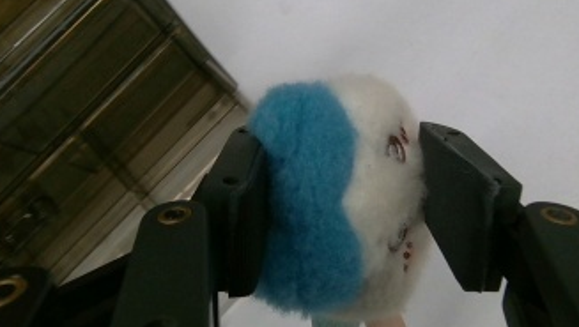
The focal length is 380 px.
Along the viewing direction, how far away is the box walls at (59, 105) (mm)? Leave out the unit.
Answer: 150
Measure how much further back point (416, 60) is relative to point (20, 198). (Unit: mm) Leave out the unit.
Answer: 34
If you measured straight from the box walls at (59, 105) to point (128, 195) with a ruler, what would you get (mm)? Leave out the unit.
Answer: 79
